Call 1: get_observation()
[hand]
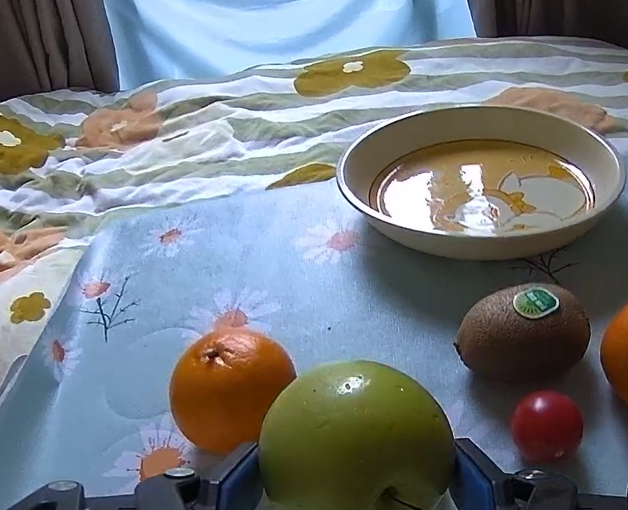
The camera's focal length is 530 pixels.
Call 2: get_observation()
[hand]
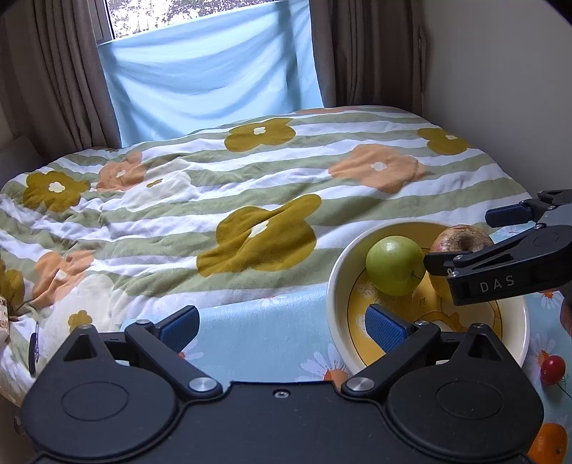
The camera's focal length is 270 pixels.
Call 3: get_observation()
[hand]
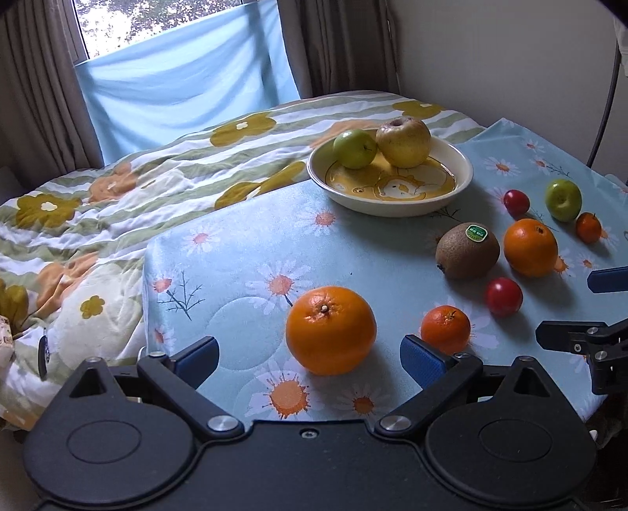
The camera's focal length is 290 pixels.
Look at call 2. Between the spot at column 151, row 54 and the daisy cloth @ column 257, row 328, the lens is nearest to the daisy cloth @ column 257, row 328.
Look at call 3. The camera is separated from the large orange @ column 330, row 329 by 17.4 centimetres.
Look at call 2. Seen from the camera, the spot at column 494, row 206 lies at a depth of 53.1 centimetres.
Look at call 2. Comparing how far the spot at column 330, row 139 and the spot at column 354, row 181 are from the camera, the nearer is the spot at column 354, row 181.
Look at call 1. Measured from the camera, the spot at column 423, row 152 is 43.2 centimetres away.
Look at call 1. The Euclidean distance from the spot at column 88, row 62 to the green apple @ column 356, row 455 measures 178.1 centimetres.
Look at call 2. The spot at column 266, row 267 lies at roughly 51.9 centimetres from the camera.
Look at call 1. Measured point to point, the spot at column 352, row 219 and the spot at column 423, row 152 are 9.8 centimetres apart.
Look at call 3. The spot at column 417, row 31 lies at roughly 97.0 centimetres from the camera.
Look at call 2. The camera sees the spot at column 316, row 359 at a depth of 21.4 centimetres.
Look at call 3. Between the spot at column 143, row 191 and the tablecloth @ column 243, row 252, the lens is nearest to the tablecloth @ column 243, row 252.
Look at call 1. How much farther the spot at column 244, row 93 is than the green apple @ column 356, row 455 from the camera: 108.5 centimetres.
